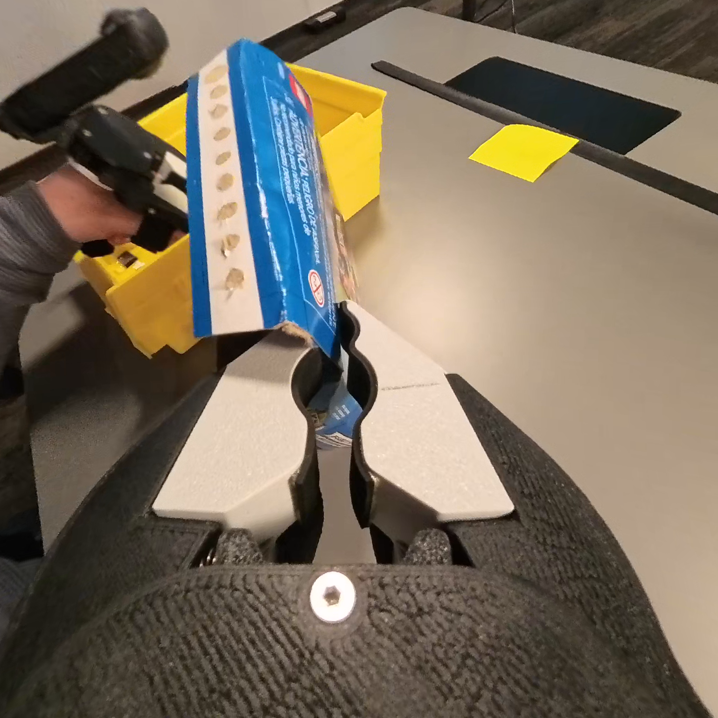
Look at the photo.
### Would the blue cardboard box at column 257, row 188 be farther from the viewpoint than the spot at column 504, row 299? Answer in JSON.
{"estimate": false}

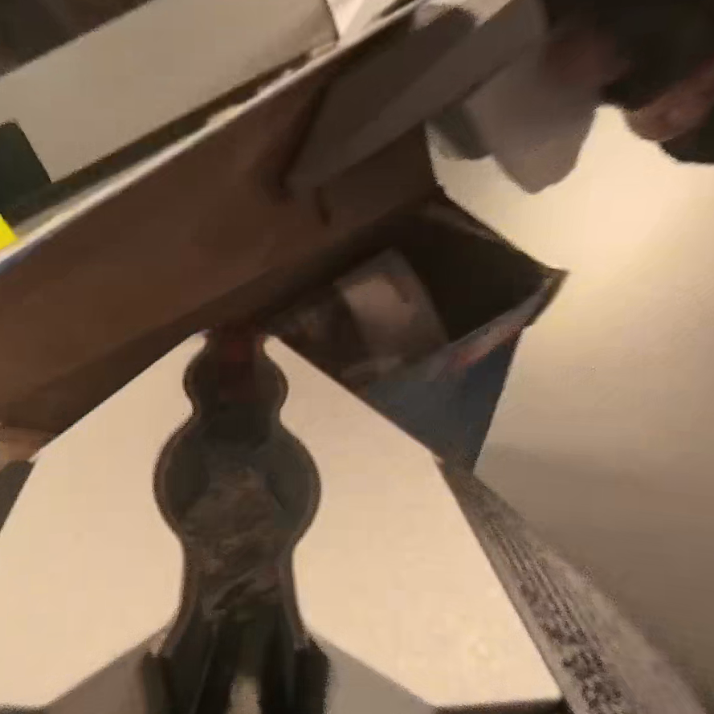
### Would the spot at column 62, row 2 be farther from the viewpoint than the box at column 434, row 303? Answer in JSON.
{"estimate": true}

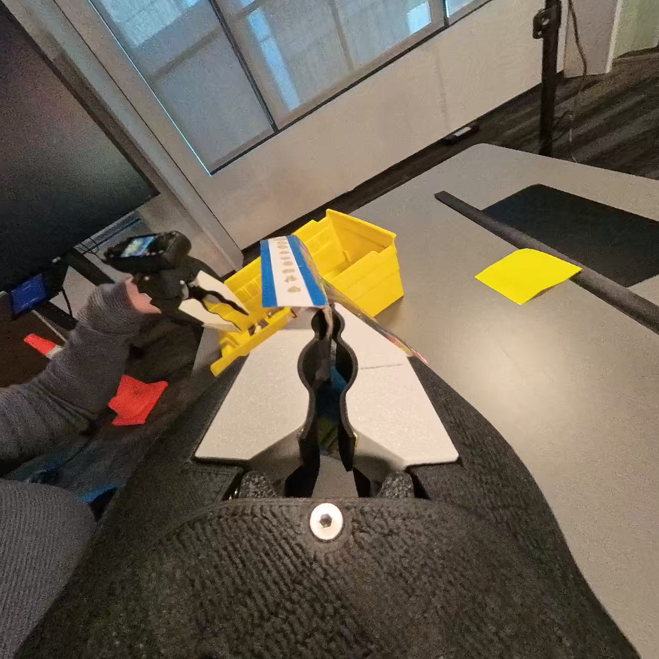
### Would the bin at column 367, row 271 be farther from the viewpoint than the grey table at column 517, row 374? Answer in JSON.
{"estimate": true}

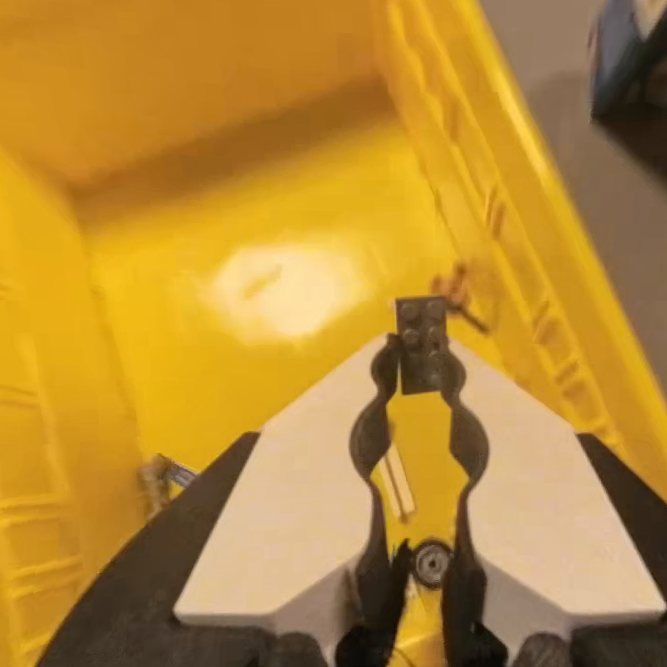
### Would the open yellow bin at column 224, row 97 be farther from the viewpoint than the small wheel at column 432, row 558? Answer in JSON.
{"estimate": true}

